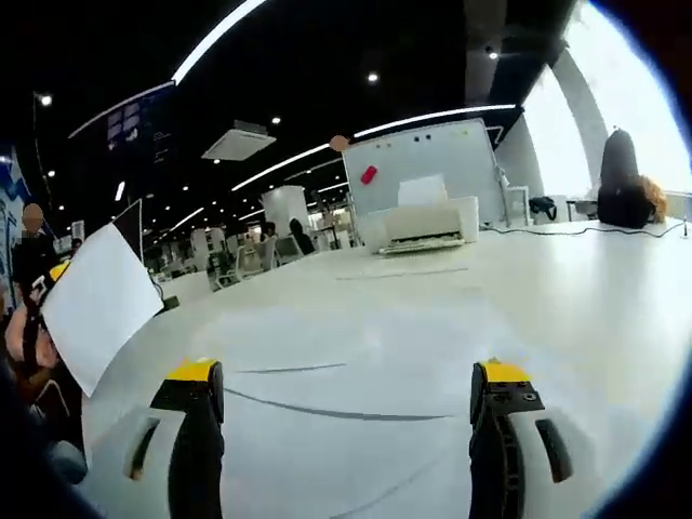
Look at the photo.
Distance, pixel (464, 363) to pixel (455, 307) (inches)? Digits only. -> 4.5
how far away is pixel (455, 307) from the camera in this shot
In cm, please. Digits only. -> 25.4
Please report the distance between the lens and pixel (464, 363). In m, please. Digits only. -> 0.151
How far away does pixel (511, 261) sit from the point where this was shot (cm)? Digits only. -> 37.3
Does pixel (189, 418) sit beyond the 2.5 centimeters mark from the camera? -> yes
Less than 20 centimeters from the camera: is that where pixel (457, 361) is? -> yes
